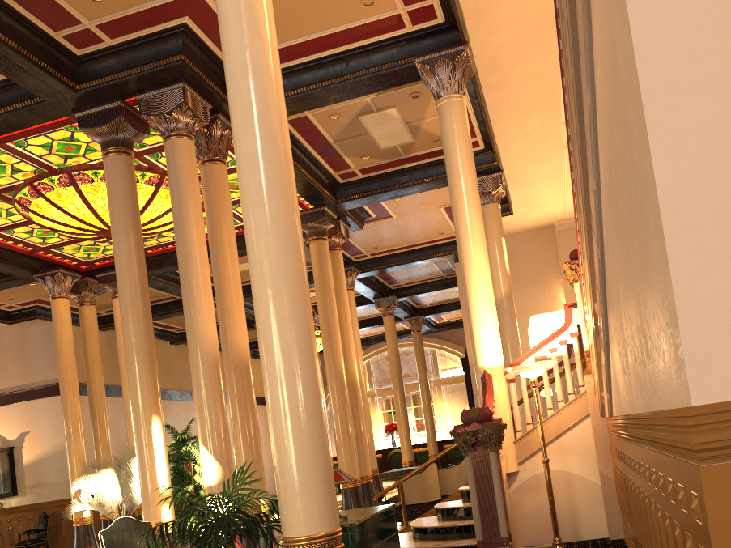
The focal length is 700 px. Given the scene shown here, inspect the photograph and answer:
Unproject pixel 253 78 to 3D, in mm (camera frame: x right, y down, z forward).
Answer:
(-686, -1161, 4604)

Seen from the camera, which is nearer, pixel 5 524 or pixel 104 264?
pixel 104 264

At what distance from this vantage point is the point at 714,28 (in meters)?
2.52

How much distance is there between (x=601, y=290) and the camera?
545 centimetres

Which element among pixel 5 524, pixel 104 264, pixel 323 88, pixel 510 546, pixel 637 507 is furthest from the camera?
pixel 5 524

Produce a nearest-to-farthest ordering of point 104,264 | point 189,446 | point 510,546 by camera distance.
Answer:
point 510,546, point 189,446, point 104,264

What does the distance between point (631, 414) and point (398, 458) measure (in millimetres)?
22393

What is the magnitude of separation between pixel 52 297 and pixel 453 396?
18.0 metres

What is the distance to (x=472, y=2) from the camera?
8787 millimetres

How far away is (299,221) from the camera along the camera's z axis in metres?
4.51

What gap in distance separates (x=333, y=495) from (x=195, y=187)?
5504mm

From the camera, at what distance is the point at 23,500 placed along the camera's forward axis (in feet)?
59.7

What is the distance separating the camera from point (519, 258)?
1815 cm

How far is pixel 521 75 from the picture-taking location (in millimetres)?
10557

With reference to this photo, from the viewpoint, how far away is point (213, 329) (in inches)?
328

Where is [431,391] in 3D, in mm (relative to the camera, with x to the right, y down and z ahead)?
(2819, 4896, 29209)

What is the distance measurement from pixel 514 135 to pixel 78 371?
13.1 meters

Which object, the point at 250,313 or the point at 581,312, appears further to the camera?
the point at 250,313

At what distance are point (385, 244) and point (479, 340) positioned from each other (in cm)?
923

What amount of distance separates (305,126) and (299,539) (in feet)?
26.0

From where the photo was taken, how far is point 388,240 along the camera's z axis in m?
17.0

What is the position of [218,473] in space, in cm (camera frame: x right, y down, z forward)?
(-164, 225, 782)
